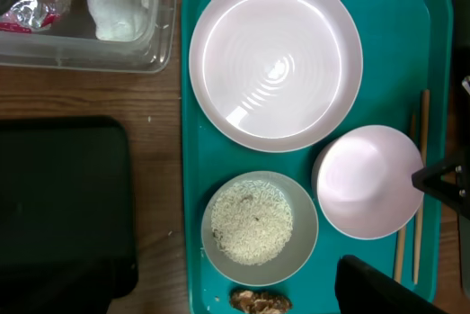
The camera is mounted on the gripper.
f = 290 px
What's the approach distance from the fingertips to the brown food scrap near (264,305)? Round it.
Roughly 16 cm.

Does the TCP fall short of the teal tray near (403,26) after 20 cm along its heading?
Yes.

sideways move needed to align with the brown food scrap near (264,305)? Round it.
Right 4 cm.

Up or down relative to the camera picture to get the arm pointing at the teal tray near (403,26)?
Up.

